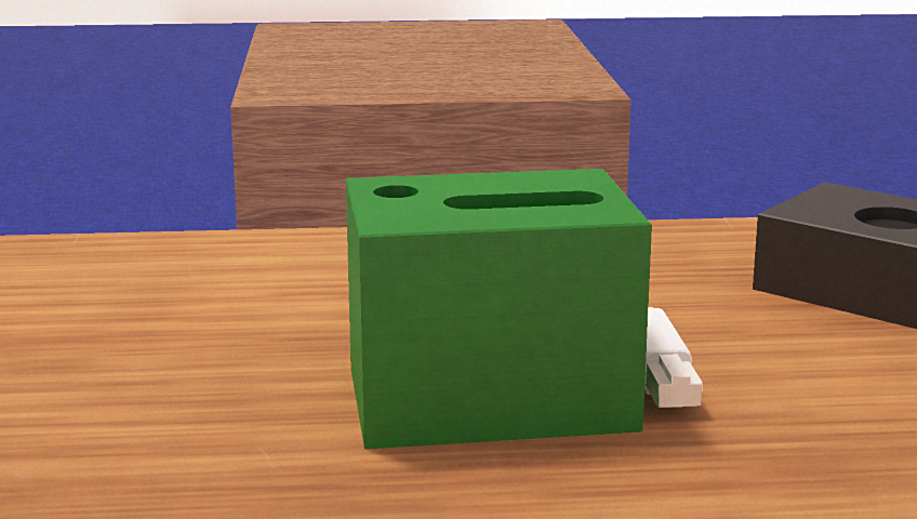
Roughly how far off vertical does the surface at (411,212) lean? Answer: Approx. 90 degrees.
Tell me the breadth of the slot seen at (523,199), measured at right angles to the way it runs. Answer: Approx. 1.2 centimeters.
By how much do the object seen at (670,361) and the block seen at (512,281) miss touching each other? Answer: Approx. 0.5 centimeters.
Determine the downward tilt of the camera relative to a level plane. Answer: Approx. 19 degrees.
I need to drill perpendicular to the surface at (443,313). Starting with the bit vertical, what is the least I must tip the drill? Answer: Approx. 90 degrees.
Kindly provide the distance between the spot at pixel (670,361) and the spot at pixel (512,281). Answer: Approx. 5.8 centimeters.
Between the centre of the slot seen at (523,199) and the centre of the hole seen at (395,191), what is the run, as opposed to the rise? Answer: Approx. 3.4 centimeters.
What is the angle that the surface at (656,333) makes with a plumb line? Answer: Approx. 90 degrees.
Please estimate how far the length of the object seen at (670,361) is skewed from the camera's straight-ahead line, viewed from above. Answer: Approx. 5 degrees.
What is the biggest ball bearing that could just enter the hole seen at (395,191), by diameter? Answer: Approx. 1.2 centimeters.
